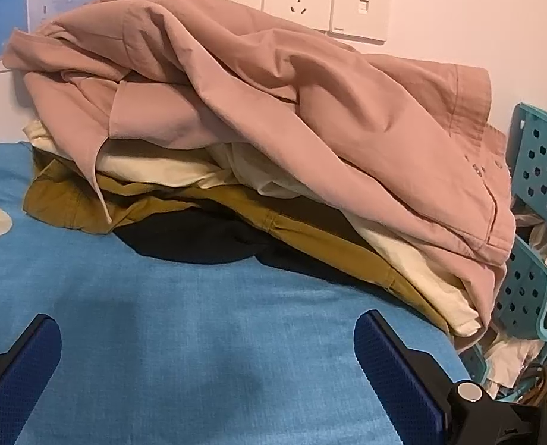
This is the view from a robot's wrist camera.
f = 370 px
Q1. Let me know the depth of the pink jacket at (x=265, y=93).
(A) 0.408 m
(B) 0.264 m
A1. (B)

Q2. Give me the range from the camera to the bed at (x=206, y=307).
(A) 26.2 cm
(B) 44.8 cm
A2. (A)

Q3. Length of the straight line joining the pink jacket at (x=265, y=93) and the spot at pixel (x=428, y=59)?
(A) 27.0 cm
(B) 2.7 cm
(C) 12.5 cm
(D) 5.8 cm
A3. (A)

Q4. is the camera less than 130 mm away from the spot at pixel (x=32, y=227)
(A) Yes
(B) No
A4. (B)

